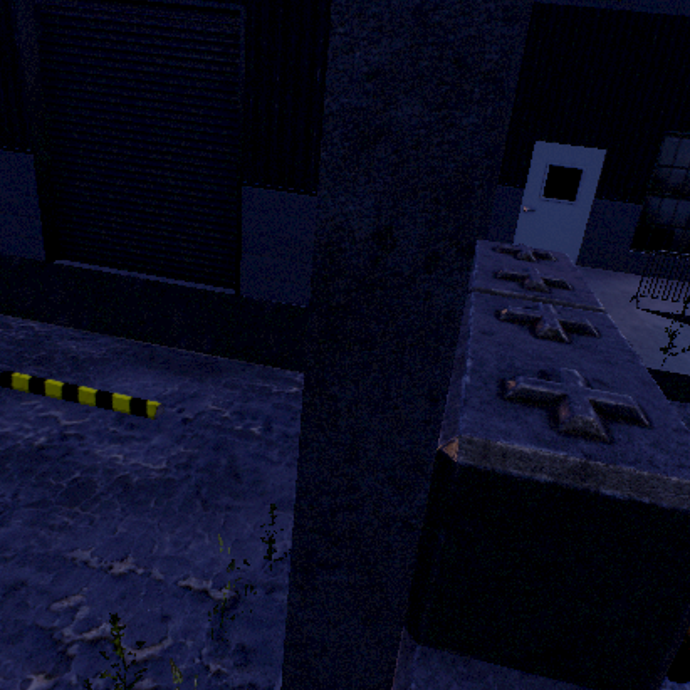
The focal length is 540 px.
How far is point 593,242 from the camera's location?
11780 mm

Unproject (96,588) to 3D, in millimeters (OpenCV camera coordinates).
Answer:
(-1872, 1847, 4168)

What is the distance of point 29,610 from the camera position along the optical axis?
393 cm

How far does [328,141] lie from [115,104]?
25.4 ft

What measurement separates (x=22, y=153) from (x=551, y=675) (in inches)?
341

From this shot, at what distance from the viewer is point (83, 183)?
25.8 feet

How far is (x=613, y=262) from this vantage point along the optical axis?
11.8 meters

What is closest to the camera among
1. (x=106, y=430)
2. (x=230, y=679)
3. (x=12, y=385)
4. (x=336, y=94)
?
(x=336, y=94)

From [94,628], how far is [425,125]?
4251 mm

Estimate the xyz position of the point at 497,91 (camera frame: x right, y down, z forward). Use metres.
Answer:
(0.21, -0.35, 0.73)

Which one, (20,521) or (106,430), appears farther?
(106,430)

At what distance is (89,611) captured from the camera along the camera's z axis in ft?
13.0

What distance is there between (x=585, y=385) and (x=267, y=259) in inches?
224

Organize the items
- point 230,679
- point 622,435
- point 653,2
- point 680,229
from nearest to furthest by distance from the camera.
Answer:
1. point 622,435
2. point 230,679
3. point 653,2
4. point 680,229

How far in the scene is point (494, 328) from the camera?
2.85 m

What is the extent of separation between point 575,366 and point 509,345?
1.08 ft

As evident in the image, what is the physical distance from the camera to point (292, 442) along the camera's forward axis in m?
6.55

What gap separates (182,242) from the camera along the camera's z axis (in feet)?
25.6

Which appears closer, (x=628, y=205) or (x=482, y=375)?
(x=482, y=375)

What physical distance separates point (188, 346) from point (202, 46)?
4.00 metres

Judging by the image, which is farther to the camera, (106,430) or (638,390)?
(106,430)

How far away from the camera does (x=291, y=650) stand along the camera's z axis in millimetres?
1217

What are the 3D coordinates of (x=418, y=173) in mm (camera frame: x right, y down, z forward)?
(111, -252, 790)
